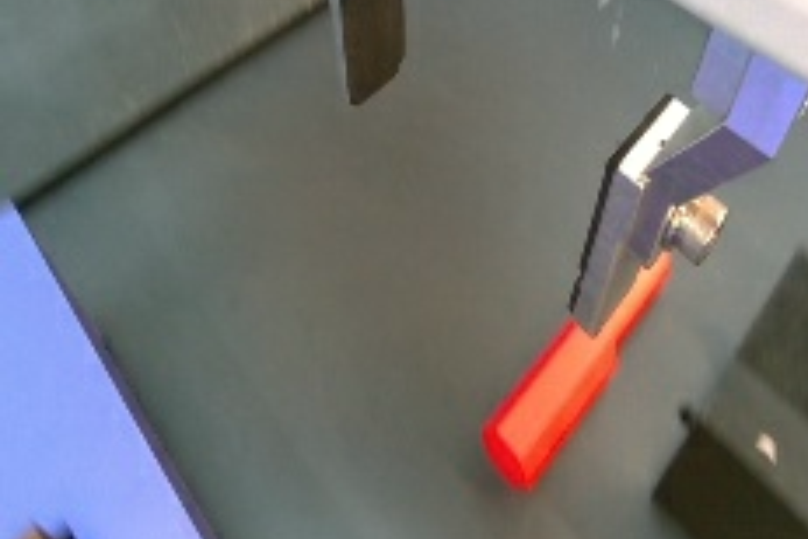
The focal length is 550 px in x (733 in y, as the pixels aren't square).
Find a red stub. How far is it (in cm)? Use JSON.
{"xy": [557, 390], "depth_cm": 19.7}
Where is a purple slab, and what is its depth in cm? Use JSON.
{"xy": [75, 456], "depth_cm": 14.9}
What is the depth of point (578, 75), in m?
0.310
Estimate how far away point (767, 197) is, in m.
0.267
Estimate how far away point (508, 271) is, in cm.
24.6
